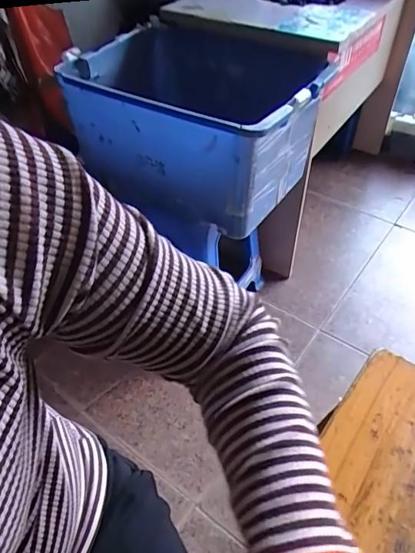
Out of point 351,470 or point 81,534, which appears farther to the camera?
point 81,534

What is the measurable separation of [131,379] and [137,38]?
88.2 centimetres

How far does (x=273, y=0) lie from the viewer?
105.9 cm

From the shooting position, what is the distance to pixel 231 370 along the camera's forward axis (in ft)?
0.944

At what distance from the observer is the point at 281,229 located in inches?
56.10

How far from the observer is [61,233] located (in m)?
0.203

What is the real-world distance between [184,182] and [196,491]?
2.323 ft

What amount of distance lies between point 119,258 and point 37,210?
0.171ft

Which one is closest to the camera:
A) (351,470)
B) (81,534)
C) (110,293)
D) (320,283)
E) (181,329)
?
(110,293)

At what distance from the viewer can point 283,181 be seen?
3.308 feet

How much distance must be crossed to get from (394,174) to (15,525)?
6.307ft

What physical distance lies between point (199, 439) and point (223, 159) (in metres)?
0.695

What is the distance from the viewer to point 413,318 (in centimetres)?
136.4

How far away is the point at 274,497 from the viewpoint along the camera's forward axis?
8.98 inches

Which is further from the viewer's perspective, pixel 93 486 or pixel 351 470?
pixel 93 486

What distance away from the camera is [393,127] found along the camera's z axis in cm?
205.8

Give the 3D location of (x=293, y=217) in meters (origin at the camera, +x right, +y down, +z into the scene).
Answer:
(0.275, -0.187, 1.374)

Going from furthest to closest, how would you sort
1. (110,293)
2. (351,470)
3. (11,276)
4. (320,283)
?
(320,283)
(351,470)
(110,293)
(11,276)

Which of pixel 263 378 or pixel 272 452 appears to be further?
pixel 263 378

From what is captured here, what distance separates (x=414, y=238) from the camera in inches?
64.62

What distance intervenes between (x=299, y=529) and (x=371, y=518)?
102mm

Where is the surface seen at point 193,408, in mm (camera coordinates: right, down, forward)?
(-37, 348, 1133)

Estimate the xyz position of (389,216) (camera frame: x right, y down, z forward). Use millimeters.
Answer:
(709, -232, 1682)
